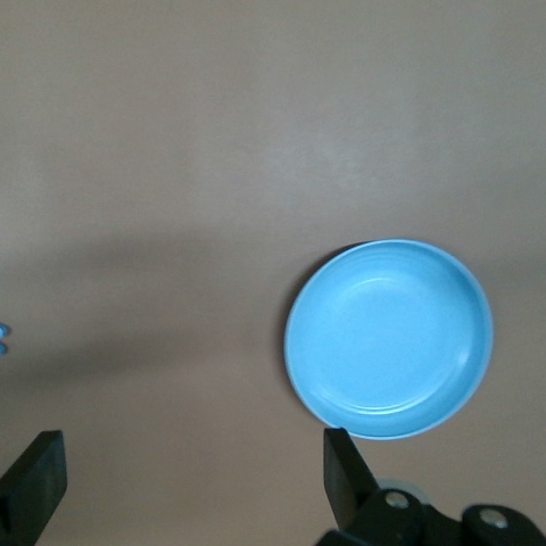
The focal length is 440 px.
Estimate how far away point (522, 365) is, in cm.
44.7
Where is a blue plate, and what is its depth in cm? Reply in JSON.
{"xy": [389, 329], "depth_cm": 43.6}
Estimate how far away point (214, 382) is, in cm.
44.5
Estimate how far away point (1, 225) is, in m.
0.421
